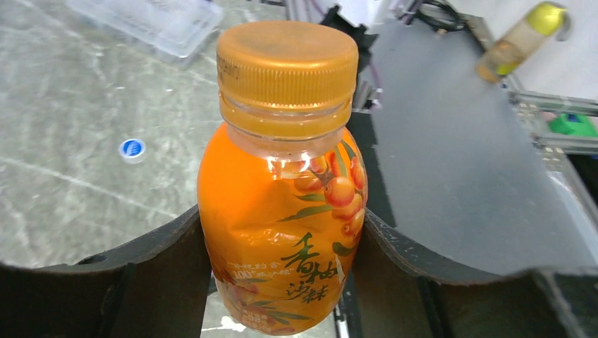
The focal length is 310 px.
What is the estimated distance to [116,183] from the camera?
0.384 metres

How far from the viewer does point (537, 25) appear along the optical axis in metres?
0.596

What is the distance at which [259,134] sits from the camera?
0.083 metres

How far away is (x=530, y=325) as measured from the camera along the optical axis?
0.036 metres

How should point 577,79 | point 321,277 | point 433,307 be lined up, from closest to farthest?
point 433,307 → point 321,277 → point 577,79

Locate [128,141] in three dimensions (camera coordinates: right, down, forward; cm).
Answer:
(-22.4, -3.8, 39.9)

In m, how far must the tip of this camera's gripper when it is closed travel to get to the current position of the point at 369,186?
0.348

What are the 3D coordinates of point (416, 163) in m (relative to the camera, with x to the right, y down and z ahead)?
(0.205, -0.014, 0.528)

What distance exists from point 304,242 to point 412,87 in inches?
23.96

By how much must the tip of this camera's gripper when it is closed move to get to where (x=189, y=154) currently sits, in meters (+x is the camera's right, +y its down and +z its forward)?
(-0.147, -0.041, 0.280)

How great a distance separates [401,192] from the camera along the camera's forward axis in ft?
1.602

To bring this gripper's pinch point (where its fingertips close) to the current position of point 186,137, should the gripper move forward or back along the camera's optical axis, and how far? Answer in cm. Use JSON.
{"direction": "forward", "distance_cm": 29.0}

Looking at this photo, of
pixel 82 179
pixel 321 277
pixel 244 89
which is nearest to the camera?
pixel 244 89

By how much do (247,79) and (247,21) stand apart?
0.595 metres

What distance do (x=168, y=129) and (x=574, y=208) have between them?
749 mm

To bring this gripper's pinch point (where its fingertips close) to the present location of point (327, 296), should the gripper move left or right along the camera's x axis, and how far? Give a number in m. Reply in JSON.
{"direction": "right", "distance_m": 0.018}

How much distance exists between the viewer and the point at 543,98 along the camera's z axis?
710 mm

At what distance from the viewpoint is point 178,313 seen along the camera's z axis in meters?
0.096

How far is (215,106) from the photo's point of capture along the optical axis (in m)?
0.479

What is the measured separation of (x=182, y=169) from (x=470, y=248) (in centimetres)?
44.9

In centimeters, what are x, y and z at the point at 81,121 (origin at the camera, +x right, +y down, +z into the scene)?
(-29.6, -6.8, 41.1)

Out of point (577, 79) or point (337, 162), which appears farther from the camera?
point (577, 79)

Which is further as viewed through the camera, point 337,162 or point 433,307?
point 337,162

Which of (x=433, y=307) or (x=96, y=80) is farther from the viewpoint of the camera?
(x=96, y=80)

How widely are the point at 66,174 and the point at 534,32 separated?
0.844 metres

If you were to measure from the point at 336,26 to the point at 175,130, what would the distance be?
0.889 feet

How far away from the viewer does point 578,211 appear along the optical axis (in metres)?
0.582
